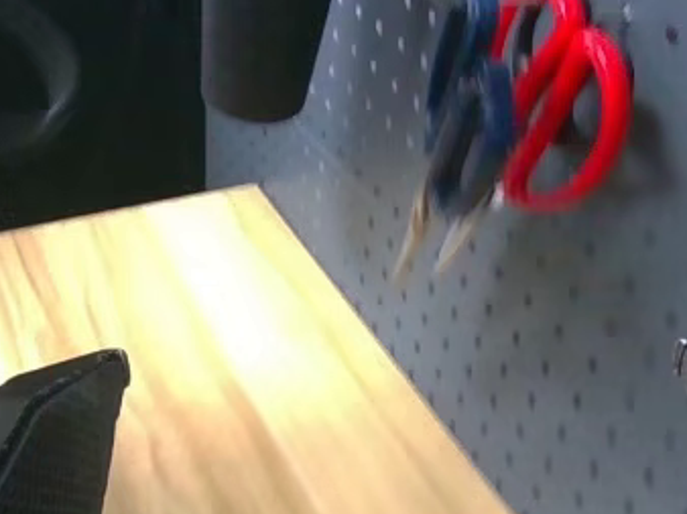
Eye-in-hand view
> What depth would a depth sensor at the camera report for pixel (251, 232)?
64.9 centimetres
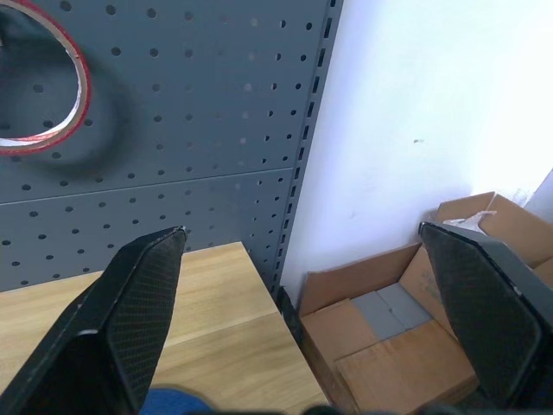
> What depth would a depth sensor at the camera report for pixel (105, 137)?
26.0 centimetres
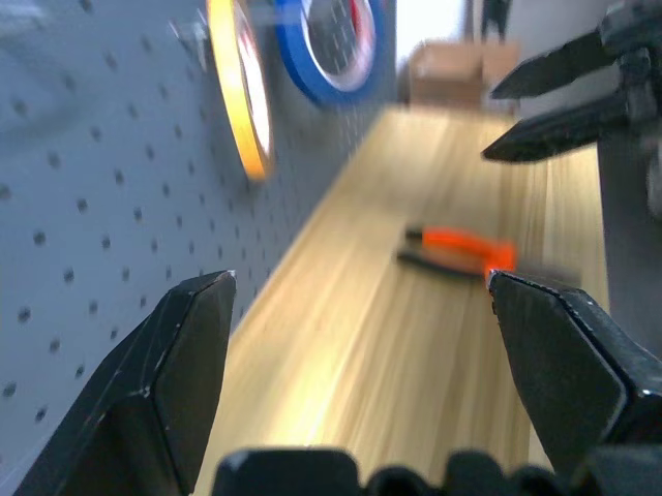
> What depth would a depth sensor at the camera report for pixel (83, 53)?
17.8 centimetres
